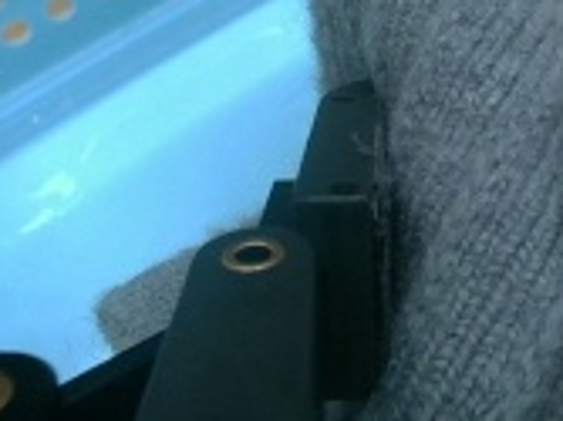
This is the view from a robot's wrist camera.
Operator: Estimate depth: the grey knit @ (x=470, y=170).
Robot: 86 millimetres.
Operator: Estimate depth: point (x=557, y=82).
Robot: 86 millimetres.
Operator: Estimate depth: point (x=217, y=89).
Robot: 245 millimetres.
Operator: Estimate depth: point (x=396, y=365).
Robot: 86 millimetres.
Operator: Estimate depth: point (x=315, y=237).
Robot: 81 millimetres.
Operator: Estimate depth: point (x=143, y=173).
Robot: 237 millimetres.
